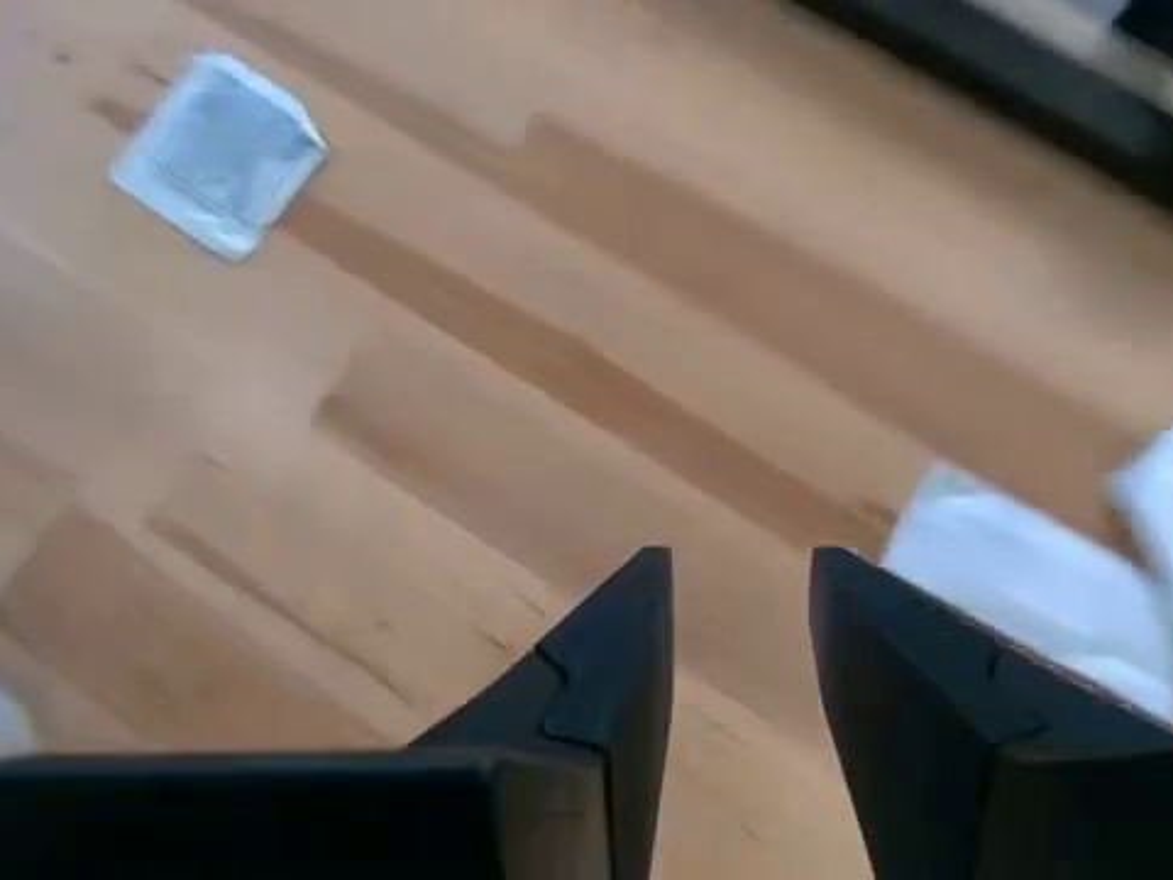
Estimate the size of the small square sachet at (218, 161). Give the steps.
Real span ≈ 5.2 cm
Edges: (172, 222), (276, 86)
Apparent span = √((276 - 172)² + (222 - 86)²) = 171 px
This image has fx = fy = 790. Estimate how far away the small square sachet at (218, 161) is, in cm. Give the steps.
Distance = focal length · real span / apparent span = 790 · 5.2 / 171 = 24.0 cm
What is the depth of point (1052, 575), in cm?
22.1
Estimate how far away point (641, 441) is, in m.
0.23
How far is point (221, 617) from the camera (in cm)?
21.7
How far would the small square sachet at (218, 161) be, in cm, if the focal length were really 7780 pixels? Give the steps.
Distance = focal length · real span / apparent span = 7780 · 5.2 / 171 = 236.6 cm
